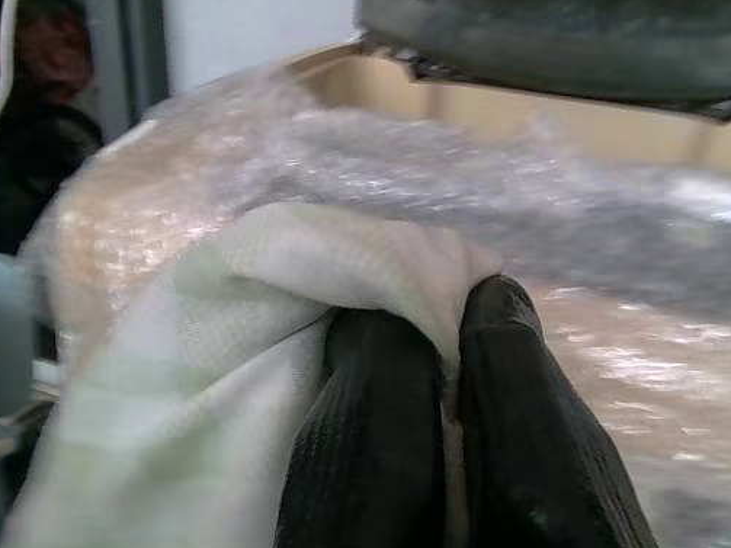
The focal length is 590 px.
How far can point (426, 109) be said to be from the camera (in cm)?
56.2

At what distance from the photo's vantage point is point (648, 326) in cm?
20.5

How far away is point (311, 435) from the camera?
6.3 cm

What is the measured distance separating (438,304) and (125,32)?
0.867 m

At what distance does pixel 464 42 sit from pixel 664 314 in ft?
1.319

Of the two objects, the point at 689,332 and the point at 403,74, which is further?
the point at 403,74

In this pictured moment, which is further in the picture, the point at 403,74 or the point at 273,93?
the point at 403,74

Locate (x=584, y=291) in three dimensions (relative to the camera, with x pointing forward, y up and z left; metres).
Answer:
(0.217, -0.006, -0.082)

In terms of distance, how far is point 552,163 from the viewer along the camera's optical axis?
0.244m

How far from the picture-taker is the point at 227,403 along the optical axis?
0.282 ft

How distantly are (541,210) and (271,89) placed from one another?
0.589 feet

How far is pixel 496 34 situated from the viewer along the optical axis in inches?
20.75

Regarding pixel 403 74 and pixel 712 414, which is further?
pixel 403 74

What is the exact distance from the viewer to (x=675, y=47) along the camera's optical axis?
0.478m

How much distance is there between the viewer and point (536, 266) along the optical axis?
22.1 centimetres

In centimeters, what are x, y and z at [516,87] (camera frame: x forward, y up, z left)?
(54.1, 17.3, -14.0)
